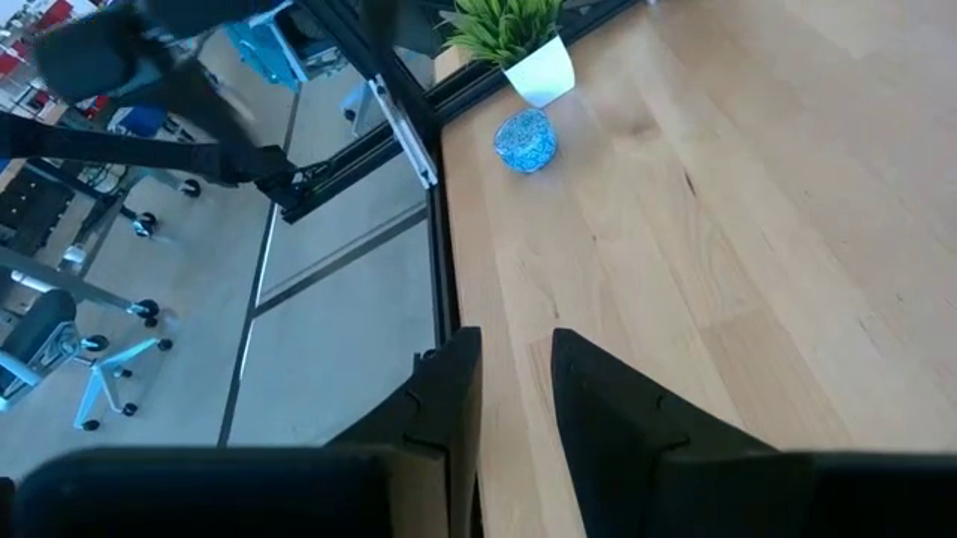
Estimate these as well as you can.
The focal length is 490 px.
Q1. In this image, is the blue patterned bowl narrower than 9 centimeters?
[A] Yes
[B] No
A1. A

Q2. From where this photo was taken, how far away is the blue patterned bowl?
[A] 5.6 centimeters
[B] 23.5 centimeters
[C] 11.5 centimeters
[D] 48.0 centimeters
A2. D

